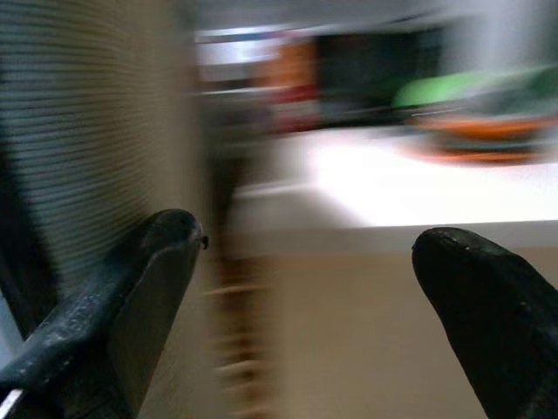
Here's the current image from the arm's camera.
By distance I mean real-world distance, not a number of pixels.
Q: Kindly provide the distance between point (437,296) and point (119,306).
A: roughly 0.074 m
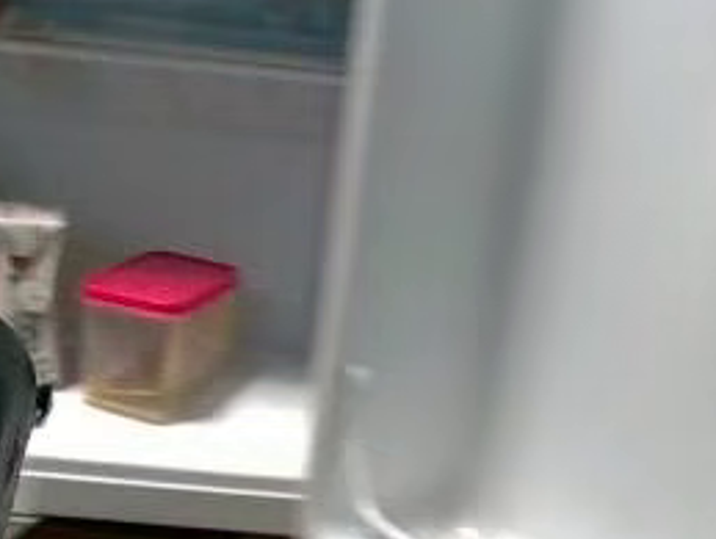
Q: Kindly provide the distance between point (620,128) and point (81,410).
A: roughly 0.335 m
